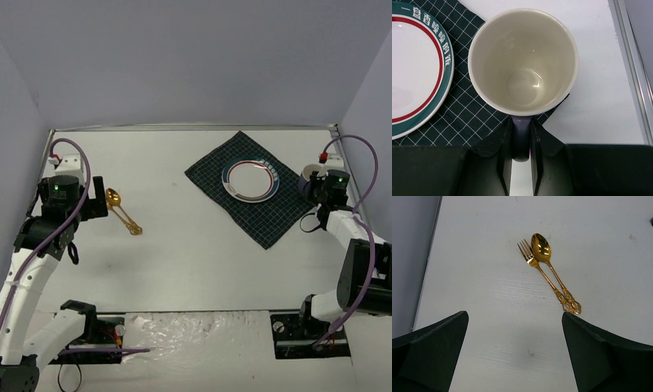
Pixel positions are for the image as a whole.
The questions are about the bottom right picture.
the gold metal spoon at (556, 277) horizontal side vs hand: right
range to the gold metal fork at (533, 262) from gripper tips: 9.7 inches
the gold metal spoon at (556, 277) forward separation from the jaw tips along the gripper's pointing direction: 7.3 inches
